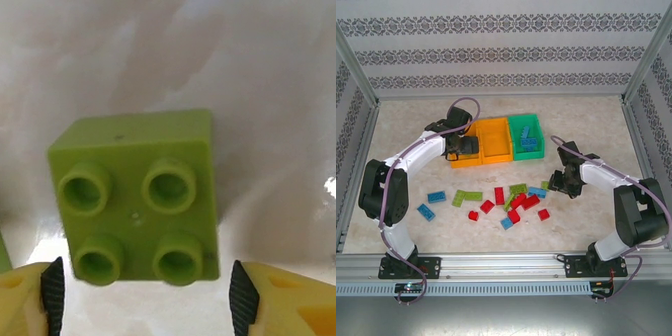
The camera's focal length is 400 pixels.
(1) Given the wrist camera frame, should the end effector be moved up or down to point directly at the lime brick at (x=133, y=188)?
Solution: up
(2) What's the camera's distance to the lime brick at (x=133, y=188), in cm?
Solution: 7.8 centimeters
